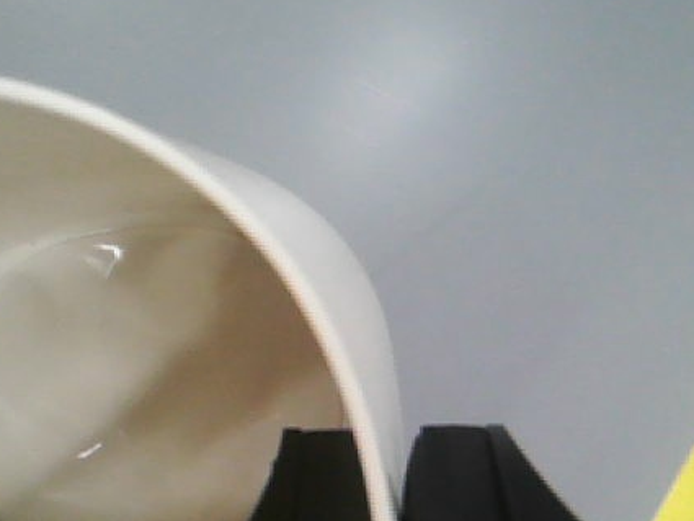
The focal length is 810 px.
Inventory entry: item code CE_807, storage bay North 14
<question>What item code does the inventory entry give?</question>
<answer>CE_807</answer>
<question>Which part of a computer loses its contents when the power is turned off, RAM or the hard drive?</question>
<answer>RAM</answer>
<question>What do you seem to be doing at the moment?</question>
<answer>Gripping a container by its rim</answer>
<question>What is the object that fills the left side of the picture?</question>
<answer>It is a whitish, round-rimmed open container, like a cup or bowl.</answer>
<question>Need to know how much deeper the point seen at (118, 360) is than the spot at pixel (301, 487). Report lengths in millimetres. No need to be exact. Use a full sentence.</question>
<answer>Depth-wise, the point seen at (118, 360) exceeds the spot at pixel (301, 487) by 93 millimeters.</answer>
<question>the spot at pixel (371, 477) vs the spot at pixel (62, 231), which is further away
Use a full sentence.</question>
<answer>Comparing the spot at pixel (371, 477) with the spot at pixel (62, 231), the object at greater depth is the spot at pixel (62, 231).</answer>
<question>I'd like to know the distance between the point seen at (118, 360) and the spot at pixel (382, 453). Report lengths in millimetres. No need to be exact. Use a full sentence.</question>
<answer>The point seen at (118, 360) and the spot at pixel (382, 453) are 112 millimeters apart.</answer>
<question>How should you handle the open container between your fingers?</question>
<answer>Hold its wall firmly but gently, and keep it steady so it doesn't slip or tip.</answer>
<question>From this vantage point, how far off is the spot at pixel (306, 358) (millimetres)? No need to be exact. Use a full sentence.</question>
<answer>By my estimate, the spot at pixel (306, 358) is 185 millimeters from the camera.</answer>
